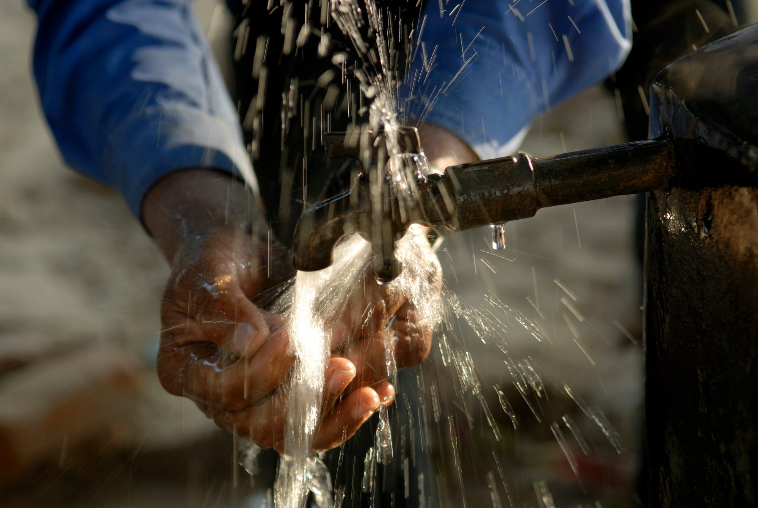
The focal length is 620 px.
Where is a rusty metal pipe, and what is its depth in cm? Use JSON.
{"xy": [478, 196], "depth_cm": 32.8}
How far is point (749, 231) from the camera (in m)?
0.269
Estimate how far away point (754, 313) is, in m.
0.274
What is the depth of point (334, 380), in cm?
46.8
